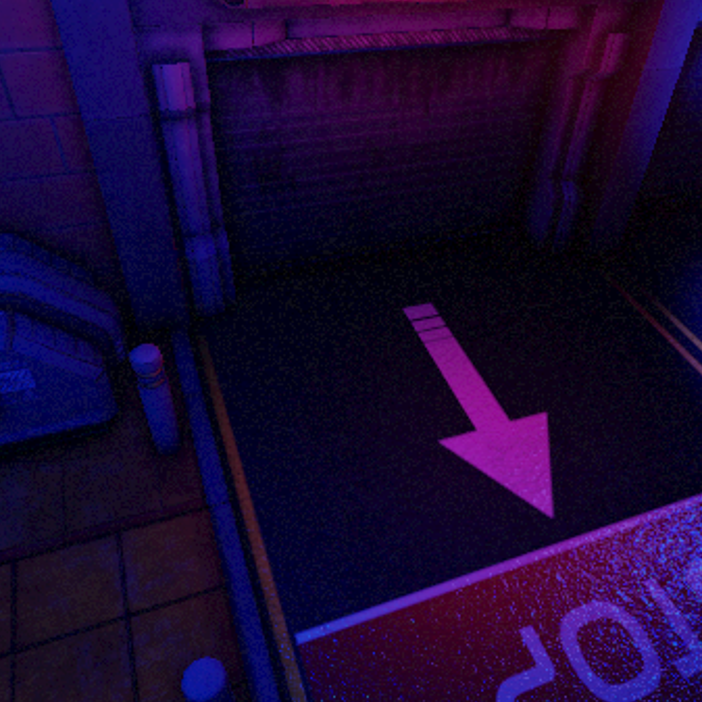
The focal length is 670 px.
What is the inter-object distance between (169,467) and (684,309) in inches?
233

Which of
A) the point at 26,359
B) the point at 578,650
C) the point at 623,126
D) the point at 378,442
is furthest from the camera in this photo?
the point at 623,126

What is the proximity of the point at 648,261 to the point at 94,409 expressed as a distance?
21.9 ft

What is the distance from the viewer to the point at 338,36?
20.5 ft

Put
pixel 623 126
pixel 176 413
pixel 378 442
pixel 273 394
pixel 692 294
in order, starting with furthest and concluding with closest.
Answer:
pixel 692 294
pixel 623 126
pixel 273 394
pixel 378 442
pixel 176 413

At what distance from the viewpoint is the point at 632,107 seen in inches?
271

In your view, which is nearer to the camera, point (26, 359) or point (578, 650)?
point (578, 650)

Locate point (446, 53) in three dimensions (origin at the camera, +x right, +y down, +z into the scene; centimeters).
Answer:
(100, -305, 681)

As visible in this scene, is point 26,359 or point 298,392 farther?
point 298,392

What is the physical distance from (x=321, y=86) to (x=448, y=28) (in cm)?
137

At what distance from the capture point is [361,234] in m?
7.97

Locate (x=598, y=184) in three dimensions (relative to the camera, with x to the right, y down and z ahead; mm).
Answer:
(2926, -1949, 7630)

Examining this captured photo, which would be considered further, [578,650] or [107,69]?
[107,69]

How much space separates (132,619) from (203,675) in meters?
1.55

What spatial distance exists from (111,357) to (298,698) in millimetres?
3091

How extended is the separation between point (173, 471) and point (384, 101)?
4.24 metres

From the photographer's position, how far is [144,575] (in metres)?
4.87

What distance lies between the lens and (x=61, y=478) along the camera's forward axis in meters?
5.50

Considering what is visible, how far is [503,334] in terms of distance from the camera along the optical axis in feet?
23.5

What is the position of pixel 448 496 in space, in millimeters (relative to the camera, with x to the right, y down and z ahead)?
(850, 1245, 5608)

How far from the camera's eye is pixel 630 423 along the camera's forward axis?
6.23 meters

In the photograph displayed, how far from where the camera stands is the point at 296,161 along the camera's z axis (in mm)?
7094

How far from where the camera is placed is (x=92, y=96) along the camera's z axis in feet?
17.2
